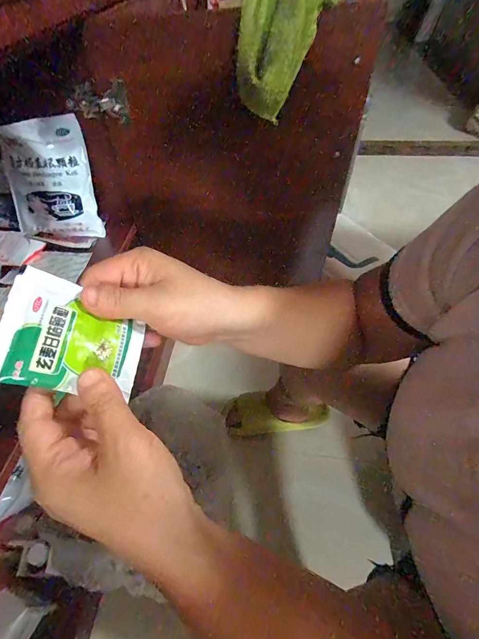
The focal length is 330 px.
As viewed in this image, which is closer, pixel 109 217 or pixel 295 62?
pixel 295 62

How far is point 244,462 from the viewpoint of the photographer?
0.767 meters

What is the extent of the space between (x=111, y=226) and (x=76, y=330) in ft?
1.758

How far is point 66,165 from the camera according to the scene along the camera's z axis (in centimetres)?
58.3

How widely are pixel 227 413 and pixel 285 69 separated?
0.666 m

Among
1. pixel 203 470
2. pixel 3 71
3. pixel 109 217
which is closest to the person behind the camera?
pixel 3 71

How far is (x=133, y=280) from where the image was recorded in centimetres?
22.0

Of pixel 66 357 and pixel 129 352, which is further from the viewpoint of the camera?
pixel 129 352

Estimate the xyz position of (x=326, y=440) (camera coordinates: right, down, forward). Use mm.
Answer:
(207, 298, 817)

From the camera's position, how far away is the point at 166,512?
0.541 feet

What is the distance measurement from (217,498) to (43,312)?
648mm

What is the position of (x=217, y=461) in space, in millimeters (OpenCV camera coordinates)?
(-55, 328, 750)

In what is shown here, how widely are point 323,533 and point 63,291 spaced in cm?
76.5

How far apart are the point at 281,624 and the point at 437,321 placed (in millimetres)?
230

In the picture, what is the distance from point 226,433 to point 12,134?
738mm

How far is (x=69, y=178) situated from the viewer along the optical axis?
0.593 metres

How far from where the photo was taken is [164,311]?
21.2cm

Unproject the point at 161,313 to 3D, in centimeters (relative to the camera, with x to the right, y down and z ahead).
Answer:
(-5.2, -0.3, 21.2)

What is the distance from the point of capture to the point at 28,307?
0.184m

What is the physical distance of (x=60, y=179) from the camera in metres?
0.586

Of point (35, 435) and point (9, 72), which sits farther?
point (9, 72)

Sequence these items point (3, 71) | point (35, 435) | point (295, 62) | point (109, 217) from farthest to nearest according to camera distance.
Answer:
point (109, 217), point (3, 71), point (295, 62), point (35, 435)

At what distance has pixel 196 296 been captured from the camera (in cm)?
22.3
